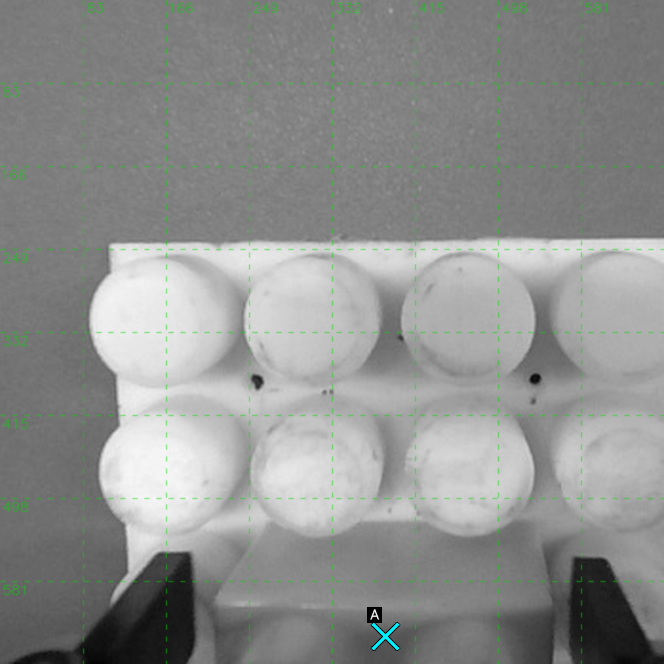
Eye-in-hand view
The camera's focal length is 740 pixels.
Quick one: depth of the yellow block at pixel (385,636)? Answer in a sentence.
The camera is 5.4 inches from the yellow block at pixel (385,636).
